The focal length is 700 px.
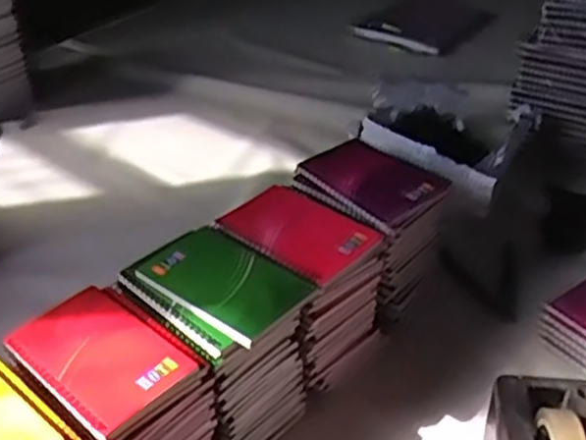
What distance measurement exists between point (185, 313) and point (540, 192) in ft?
1.639

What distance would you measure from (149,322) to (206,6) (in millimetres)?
1579

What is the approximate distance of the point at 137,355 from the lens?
0.499 meters

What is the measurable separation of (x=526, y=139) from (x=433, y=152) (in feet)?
0.610

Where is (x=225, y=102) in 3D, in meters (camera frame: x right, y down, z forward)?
(-0.103, -0.179, 1.065)

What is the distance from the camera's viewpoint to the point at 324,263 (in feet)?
1.875

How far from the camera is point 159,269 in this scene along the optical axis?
0.568 metres

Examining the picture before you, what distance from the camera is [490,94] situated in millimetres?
1047

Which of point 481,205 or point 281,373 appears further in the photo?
point 481,205

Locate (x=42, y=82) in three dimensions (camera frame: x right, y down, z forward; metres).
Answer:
(-0.402, -0.220, 1.116)

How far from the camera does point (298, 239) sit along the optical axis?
59.2 centimetres

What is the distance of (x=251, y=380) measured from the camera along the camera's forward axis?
0.557 m

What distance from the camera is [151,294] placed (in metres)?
0.555

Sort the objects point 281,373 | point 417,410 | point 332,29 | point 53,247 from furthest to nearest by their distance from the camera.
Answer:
1. point 332,29
2. point 53,247
3. point 417,410
4. point 281,373

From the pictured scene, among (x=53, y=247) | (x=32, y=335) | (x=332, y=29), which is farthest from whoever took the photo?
(x=332, y=29)

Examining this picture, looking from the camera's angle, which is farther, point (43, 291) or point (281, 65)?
point (281, 65)

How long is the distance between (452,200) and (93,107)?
23.60 inches

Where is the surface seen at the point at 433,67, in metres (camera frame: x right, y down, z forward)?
(0.240, -0.261, 1.199)

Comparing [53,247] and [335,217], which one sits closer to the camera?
[335,217]

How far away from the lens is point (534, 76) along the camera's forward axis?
0.861 meters

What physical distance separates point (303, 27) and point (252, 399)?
111.5 cm

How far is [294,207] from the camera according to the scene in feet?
2.058

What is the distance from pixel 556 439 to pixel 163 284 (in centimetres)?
30.7
